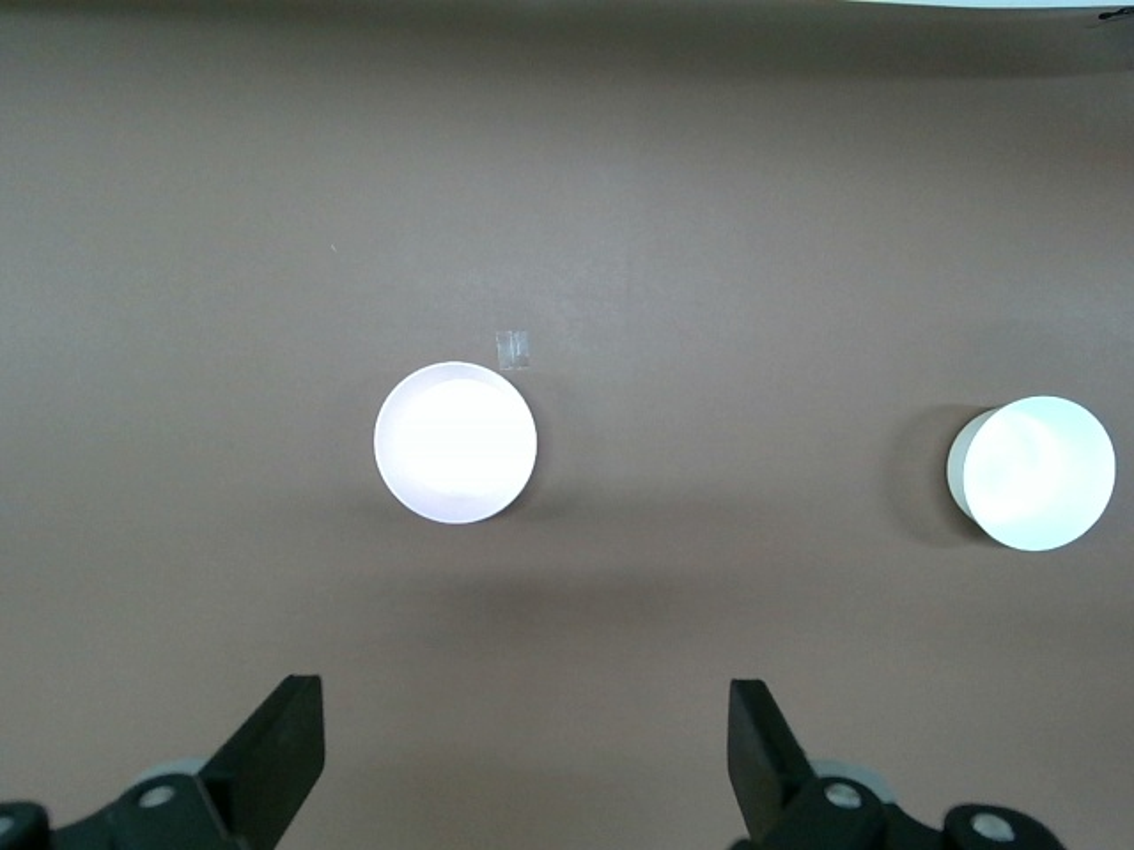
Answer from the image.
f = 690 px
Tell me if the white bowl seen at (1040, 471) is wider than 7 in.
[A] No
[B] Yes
A

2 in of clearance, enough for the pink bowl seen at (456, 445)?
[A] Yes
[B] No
B

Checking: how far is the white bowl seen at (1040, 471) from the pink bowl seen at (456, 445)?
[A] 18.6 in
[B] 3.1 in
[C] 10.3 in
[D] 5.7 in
A

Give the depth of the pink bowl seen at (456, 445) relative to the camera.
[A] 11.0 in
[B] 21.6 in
B

